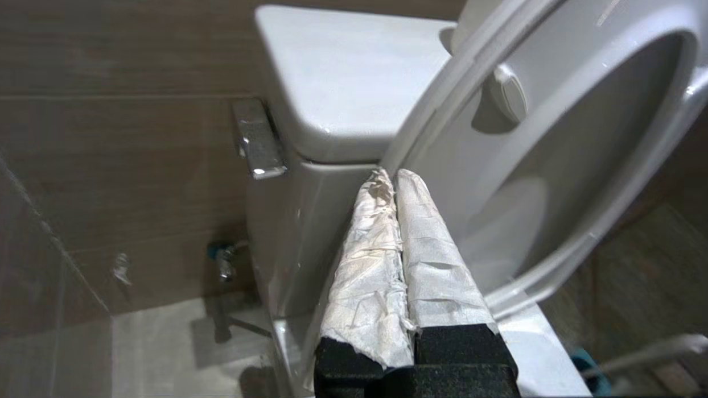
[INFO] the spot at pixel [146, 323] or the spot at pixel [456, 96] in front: spot at pixel [456, 96]
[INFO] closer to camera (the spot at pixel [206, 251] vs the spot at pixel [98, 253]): spot at pixel [98, 253]
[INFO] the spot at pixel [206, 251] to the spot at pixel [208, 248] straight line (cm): 1.2
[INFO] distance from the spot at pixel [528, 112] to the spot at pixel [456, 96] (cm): 5.7
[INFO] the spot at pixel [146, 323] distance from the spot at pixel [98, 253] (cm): 27.0
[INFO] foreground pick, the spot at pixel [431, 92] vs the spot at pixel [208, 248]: spot at pixel [431, 92]
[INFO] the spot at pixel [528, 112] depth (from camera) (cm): 22.8
